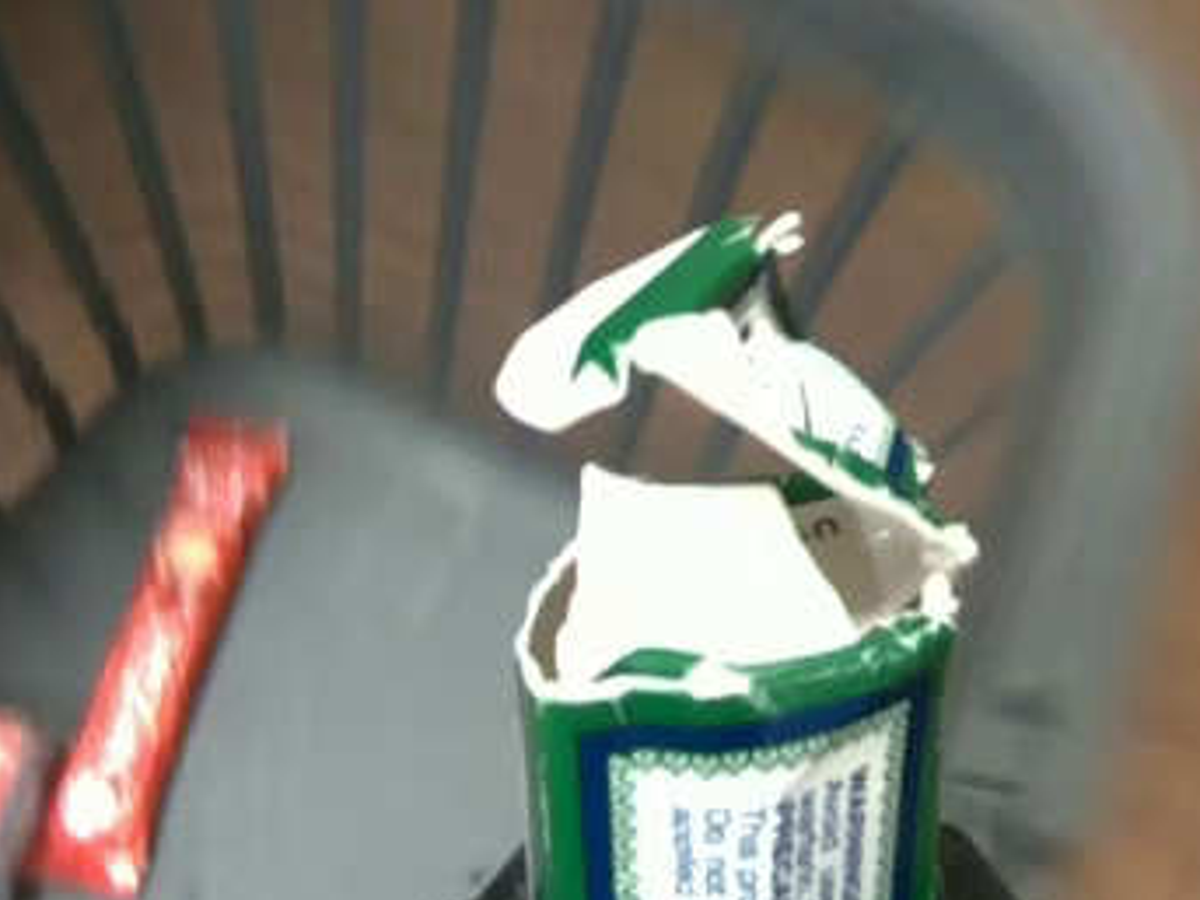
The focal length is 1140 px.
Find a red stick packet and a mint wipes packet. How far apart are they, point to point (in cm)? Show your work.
Red stick packet: at (92, 852), depth ≈ 32.8 cm
Mint wipes packet: at (774, 870), depth ≈ 6.6 cm
Offset in the image plane ≈ 21.0 cm
Depth offset = 32.8 − 6.6 = 26.2 cm
Straight-line distance = √(offset in the image plane² + depth offset²) = √(21.0² + 26.2²) = 33.6 cm
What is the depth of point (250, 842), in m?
0.343
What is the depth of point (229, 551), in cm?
37.1
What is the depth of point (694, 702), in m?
0.062
